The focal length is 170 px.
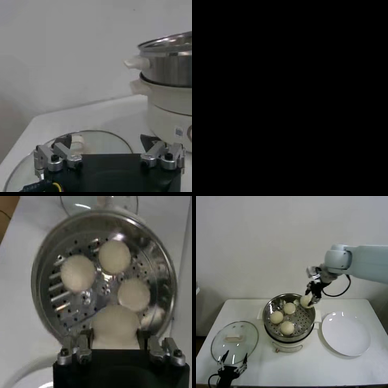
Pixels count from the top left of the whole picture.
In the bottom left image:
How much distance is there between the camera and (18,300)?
0.497 metres

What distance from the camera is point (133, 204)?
61.9 centimetres

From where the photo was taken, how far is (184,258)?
2.041 feet

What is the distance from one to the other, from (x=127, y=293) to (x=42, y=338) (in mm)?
282

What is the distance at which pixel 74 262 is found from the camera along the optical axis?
13.81 inches

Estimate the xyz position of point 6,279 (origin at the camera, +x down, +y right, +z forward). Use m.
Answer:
(-0.036, -0.252, 0.501)

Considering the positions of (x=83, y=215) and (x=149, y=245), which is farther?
(x=149, y=245)

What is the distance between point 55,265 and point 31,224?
24.1 cm

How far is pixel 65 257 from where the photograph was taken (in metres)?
0.393

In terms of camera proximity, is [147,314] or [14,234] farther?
[14,234]

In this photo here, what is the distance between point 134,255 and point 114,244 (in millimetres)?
72

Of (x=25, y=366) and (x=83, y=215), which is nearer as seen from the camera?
(x=83, y=215)

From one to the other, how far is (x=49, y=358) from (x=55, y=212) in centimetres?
45.1

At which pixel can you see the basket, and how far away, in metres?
[49,258], 0.373 metres

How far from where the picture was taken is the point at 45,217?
1.804 ft

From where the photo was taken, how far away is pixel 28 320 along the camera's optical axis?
1.621ft

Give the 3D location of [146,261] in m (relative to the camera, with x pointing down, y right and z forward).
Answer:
(-0.074, 0.124, 0.409)

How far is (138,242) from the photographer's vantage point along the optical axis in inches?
15.93
